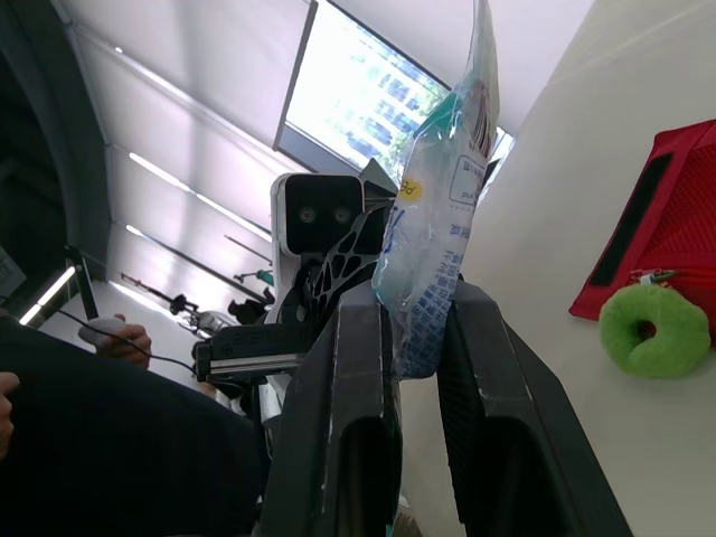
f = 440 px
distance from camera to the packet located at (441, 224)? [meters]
~0.075 m
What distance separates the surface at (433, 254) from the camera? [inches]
~2.9 in
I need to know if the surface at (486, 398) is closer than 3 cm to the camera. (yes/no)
No
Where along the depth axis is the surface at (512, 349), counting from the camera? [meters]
~0.068 m
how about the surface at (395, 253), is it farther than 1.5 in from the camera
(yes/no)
Yes
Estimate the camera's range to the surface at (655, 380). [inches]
~11.3 in
